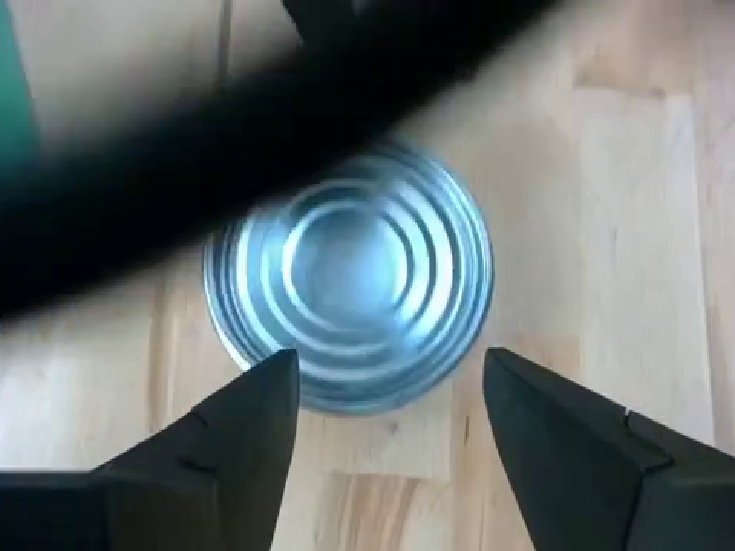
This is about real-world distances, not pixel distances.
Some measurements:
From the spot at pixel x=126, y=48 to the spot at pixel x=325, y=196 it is 0.103 m.
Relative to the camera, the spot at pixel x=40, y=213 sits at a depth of 0.177 m.
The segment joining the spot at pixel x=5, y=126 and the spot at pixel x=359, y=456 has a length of 0.176 m.
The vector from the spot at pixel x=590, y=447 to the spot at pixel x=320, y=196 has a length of 0.119 m.
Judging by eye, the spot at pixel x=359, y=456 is 0.165 m from the camera.
